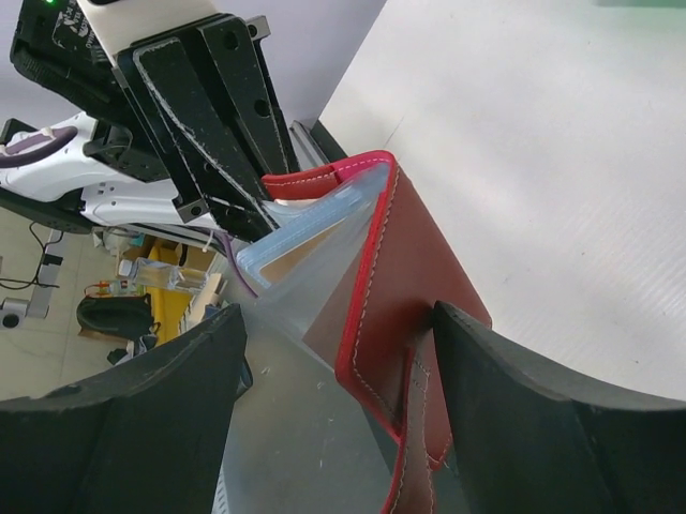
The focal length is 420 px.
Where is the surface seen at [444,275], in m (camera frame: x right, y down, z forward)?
(0.037, 0.005, 0.154)

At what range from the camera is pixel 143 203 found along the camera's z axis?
1.583 ft

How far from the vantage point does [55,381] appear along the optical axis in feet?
7.958

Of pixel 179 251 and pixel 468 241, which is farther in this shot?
pixel 179 251

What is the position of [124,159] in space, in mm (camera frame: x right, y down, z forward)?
(-173, -82, 327)

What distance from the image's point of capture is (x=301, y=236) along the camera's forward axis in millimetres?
151

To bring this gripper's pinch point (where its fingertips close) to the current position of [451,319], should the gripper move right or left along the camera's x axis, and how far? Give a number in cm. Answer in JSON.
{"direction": "right", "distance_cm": 3.4}

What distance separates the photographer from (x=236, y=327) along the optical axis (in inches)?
5.32

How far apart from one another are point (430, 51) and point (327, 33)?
0.269 metres

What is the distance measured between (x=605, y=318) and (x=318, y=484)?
358 mm

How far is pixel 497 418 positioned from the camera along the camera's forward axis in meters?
0.090

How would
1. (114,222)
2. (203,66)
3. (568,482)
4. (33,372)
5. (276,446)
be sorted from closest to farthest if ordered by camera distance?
(568,482) → (203,66) → (114,222) → (276,446) → (33,372)

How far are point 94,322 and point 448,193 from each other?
9.061ft

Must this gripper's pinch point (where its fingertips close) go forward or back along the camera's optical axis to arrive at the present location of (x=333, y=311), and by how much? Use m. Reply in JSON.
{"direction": "back", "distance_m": 0.025}

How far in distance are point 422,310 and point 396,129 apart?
1.440 ft

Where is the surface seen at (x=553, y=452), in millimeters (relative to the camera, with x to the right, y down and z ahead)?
(34, 30, 66)

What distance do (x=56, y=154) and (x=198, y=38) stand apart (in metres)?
0.267

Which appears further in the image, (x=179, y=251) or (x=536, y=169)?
(x=179, y=251)

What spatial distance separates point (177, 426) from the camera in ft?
0.288

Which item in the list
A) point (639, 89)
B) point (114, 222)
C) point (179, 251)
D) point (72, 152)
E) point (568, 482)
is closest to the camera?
point (568, 482)

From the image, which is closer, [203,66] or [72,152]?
[203,66]

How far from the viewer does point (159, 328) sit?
255.8 cm

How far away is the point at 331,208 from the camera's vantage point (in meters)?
0.148

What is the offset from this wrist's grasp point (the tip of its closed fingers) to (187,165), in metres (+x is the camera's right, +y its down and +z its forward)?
(-0.082, -0.069, 0.073)

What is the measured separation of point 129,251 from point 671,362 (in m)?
3.563

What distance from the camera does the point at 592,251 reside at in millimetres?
310

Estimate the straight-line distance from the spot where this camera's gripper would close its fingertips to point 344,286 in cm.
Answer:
2.4
